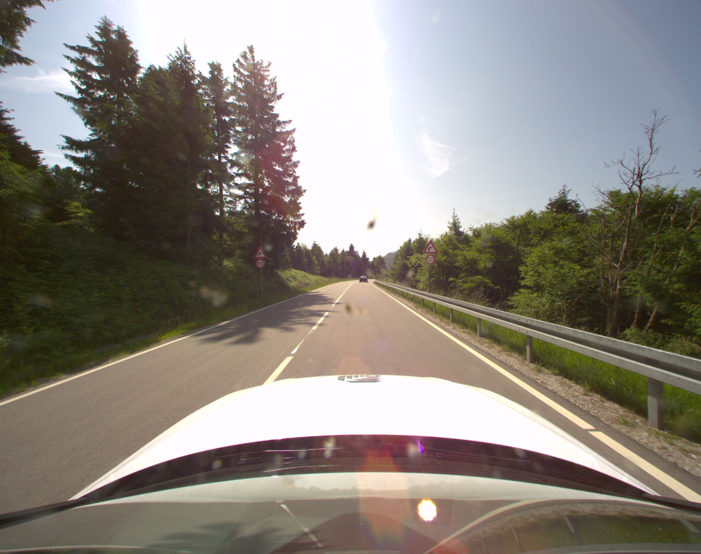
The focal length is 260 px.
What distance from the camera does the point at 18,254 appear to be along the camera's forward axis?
31.3 feet

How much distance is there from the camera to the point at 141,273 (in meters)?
12.6

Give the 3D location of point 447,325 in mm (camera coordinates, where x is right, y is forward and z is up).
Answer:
(2794, 7905, -1493)

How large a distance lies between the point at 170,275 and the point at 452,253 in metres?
19.9

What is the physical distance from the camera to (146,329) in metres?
8.94

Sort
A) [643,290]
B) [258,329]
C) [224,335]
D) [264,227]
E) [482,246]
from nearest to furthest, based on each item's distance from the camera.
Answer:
[224,335]
[258,329]
[643,290]
[482,246]
[264,227]

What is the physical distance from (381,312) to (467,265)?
1499 cm

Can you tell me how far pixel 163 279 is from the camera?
1196 centimetres

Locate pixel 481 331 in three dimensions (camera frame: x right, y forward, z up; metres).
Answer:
(3.31, 6.86, -1.45)

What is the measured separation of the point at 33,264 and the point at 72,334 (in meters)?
5.71

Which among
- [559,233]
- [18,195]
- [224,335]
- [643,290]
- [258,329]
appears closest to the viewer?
[224,335]

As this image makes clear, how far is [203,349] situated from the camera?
5849 mm

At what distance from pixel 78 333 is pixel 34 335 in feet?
3.25

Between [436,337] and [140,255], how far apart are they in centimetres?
1619

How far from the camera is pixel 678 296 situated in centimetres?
859

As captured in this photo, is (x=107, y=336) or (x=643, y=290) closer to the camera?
(x=107, y=336)

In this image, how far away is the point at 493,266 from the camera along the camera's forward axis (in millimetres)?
19191

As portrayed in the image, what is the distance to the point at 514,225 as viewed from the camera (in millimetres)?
20869

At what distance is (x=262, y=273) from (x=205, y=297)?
13.1 meters

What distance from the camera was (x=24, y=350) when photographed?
6.29m

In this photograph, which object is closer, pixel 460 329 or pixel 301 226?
pixel 460 329

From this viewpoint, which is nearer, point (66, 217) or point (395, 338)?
point (395, 338)

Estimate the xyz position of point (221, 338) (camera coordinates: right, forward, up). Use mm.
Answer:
(-3537, 6904, -1635)
